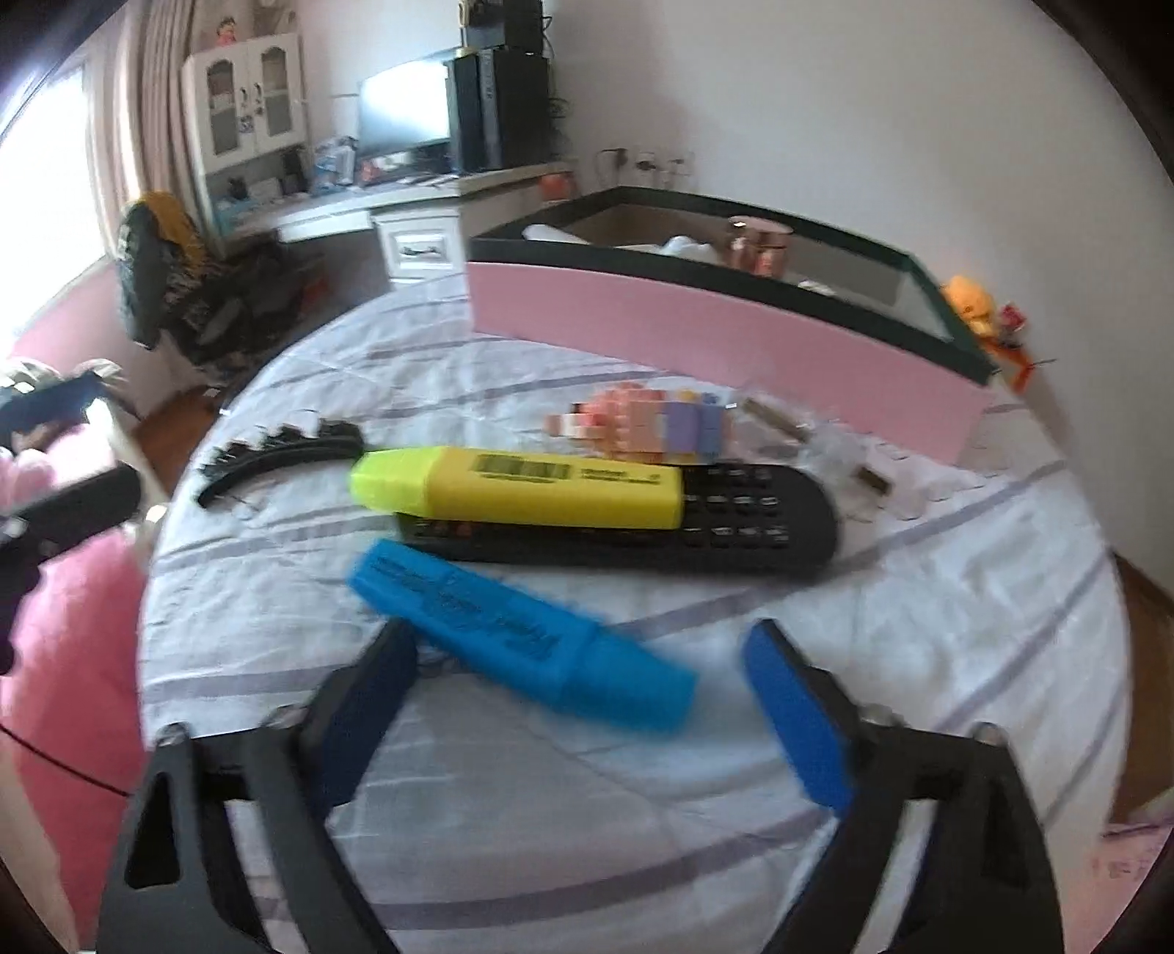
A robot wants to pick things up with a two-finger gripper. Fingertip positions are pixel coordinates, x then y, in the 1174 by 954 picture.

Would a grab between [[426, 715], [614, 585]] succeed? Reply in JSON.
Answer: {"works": true}

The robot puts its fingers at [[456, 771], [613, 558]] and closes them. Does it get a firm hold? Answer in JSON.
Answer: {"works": false, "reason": "blocked"}

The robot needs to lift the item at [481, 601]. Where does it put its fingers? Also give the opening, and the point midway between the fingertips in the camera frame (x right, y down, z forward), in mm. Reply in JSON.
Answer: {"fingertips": [[451, 707], [558, 580]], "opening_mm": 46, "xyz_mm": [-18, 36, 113]}

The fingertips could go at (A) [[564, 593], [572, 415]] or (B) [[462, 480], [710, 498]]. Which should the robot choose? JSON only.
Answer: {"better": "A", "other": "too_narrow"}

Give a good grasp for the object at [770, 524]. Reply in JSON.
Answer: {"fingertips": [[513, 575], [547, 436]]}

